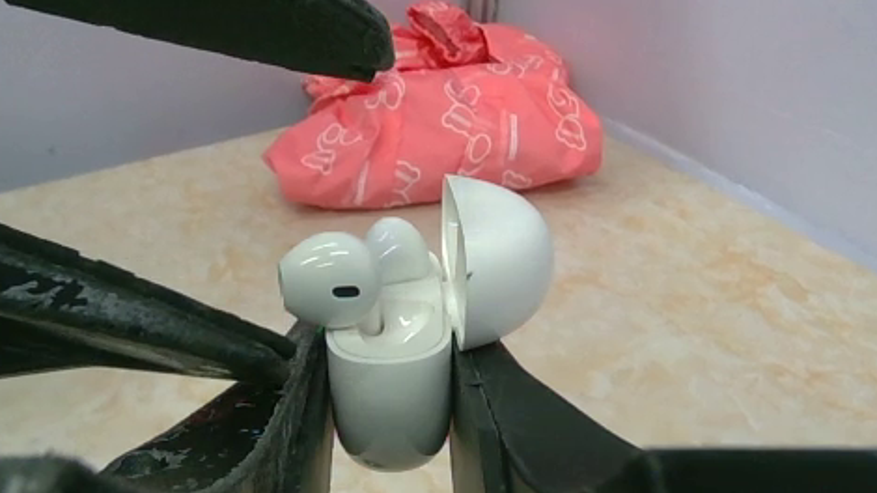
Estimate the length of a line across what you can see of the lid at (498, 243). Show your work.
Physical size ≈ 2.6 cm
Endpoints: (498, 185), (498, 338)
Apparent size = 338 − 185 = 153 px
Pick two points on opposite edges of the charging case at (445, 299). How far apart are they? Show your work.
Physical size ≈ 5.0 cm
Endpoints: (343, 447), (519, 194)
Apparent size = √((519 − 343)² + (447 − 194)²) = 308 px
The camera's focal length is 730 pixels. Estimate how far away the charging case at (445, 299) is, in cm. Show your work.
Depth = focal length × physical size ÷ apparent size = 730 × 5.0 ÷ 308 = 11.9 cm
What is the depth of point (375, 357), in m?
0.11
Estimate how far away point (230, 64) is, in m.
0.79
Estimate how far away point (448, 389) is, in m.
0.12
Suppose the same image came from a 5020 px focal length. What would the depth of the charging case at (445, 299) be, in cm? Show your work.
Depth = focal length × physical size ÷ apparent size = 5020 × 5.0 ÷ 308 = 81.5 cm
